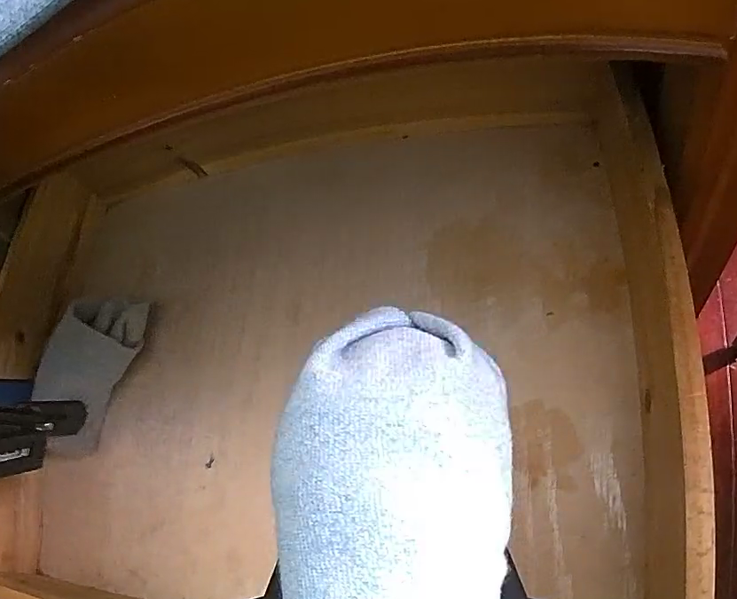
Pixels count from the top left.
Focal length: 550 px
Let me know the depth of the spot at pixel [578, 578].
about 188 millimeters
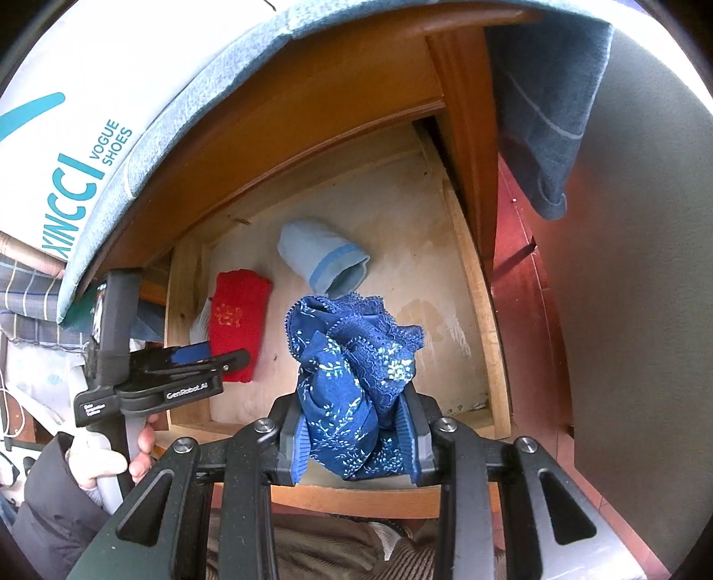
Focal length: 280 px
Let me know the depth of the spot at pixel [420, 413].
about 83 millimeters
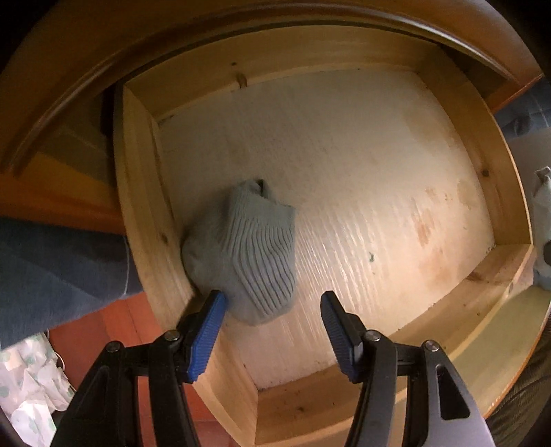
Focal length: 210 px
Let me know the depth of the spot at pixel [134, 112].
about 113 millimeters
